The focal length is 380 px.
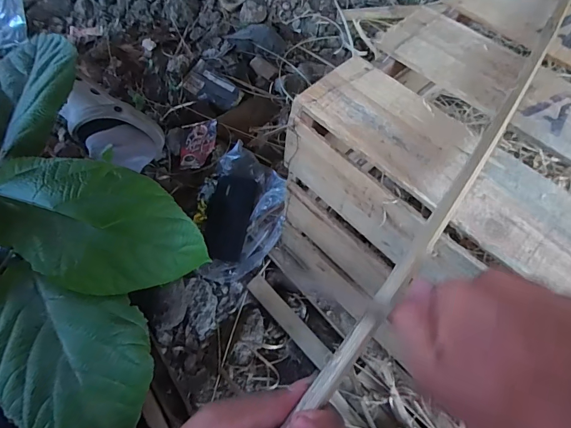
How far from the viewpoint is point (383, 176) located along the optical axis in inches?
13.84

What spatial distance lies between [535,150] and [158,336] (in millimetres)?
571

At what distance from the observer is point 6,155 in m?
0.362

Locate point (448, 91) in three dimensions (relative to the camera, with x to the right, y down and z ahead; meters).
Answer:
(0.161, -0.124, 0.385)

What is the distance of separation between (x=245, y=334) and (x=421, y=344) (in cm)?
47.0

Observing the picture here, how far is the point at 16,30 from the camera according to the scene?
817 millimetres

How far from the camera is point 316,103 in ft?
1.222

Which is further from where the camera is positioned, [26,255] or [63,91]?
[63,91]

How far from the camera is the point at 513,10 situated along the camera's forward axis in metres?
0.439

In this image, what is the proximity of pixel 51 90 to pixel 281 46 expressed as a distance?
63.5 cm

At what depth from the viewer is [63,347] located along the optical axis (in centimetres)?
35.4

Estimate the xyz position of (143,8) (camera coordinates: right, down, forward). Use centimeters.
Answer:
(-36.0, -52.1, 90.0)

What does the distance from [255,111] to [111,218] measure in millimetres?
575

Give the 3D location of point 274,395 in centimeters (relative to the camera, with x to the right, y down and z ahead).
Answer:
(-0.7, 10.7, 23.8)

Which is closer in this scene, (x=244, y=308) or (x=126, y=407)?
(x=126, y=407)

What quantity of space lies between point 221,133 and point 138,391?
50.5 cm

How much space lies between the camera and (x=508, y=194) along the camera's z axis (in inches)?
13.23

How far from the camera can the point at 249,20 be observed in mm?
914

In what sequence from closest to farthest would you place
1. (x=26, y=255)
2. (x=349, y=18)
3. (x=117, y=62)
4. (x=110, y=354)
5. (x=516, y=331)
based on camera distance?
(x=516, y=331)
(x=26, y=255)
(x=110, y=354)
(x=117, y=62)
(x=349, y=18)

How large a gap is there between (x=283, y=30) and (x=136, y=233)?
77.2 centimetres

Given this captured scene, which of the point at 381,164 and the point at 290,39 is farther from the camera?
the point at 290,39

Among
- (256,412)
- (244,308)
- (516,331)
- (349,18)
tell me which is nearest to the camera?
(516,331)

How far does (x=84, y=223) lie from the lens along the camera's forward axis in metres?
0.331
